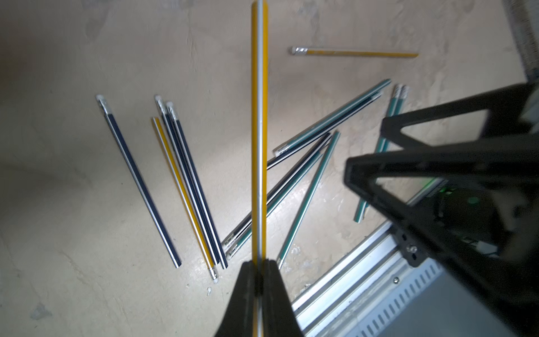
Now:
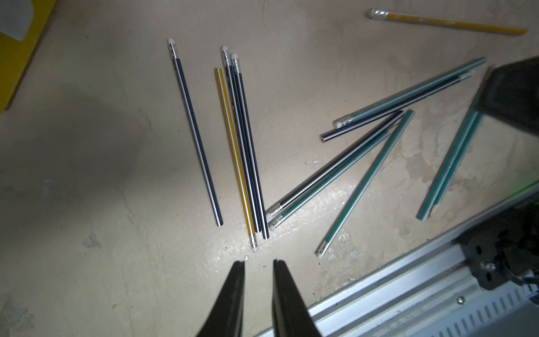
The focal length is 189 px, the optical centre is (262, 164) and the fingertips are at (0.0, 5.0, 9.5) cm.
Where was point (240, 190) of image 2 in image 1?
[193, 229]
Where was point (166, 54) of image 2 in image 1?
[96, 110]
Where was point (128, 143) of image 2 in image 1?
[67, 205]
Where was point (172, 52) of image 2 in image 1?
[102, 108]
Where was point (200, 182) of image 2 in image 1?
[152, 229]
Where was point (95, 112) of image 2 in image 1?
[24, 179]
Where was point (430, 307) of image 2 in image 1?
[374, 291]
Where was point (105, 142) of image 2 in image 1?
[40, 208]
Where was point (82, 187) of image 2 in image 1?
[20, 260]
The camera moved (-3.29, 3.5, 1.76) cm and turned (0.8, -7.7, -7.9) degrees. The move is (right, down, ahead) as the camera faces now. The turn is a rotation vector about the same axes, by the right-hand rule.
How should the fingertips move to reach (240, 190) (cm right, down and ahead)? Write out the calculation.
Same point in image 1: (193, 229)
Lens distortion: small, but non-square pixels can throw off triangulation
Depth ~ 20.1 cm
Right of the camera ~ -2.3 cm
Down from the camera ~ 2.6 cm
From the fingertips = (right, down, depth) - fingertips = (-2.3, 2.6, 20.1) - (0.0, 5.0, 9.5) = (-2.3, -2.4, 10.6) cm
Between the fingers? no
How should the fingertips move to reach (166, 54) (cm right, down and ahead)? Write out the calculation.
Same point in image 1: (96, 110)
Lens distortion: small, but non-square pixels can throw off triangulation
Depth ~ 18.4 cm
Right of the camera ~ -9.3 cm
Down from the camera ~ -10.0 cm
From the fingertips = (right, down, depth) - fingertips = (-9.3, -10.0, 18.4) - (0.0, 5.0, 9.5) = (-9.3, -15.0, 8.9) cm
Between the fingers? no
